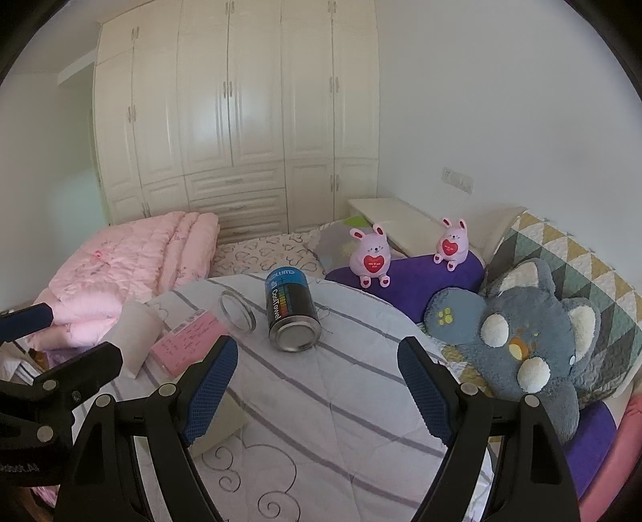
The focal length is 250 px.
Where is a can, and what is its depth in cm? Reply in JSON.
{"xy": [292, 311], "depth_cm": 28.1}
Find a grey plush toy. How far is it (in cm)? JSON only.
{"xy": [522, 341], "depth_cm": 45.2}
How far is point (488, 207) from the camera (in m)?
0.906
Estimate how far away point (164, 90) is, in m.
1.176
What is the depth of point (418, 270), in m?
0.716
